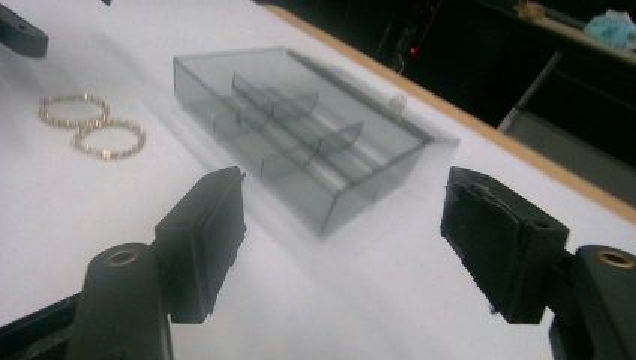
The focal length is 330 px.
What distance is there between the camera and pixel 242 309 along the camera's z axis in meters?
0.170

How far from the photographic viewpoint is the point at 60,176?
0.664 ft

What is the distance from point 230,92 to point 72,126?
13.6cm

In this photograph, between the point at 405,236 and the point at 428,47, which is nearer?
the point at 405,236

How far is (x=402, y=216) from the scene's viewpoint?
0.842 feet

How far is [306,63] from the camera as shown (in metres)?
0.325

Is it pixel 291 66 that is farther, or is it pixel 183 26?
pixel 183 26

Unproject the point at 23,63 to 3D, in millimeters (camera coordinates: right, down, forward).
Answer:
(-252, -100, 278)

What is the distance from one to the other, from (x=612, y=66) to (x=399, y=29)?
1.151m

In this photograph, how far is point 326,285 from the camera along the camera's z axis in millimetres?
193

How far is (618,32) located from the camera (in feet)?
3.209

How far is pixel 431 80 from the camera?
1836 mm

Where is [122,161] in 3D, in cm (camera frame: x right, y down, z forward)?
(-13.5, -1.3, 22.5)

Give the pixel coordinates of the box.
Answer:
(300, 150)

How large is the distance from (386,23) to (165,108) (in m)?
1.556

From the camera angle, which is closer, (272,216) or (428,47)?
(272,216)

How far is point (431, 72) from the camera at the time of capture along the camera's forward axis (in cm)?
182.6

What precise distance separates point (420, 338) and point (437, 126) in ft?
0.911
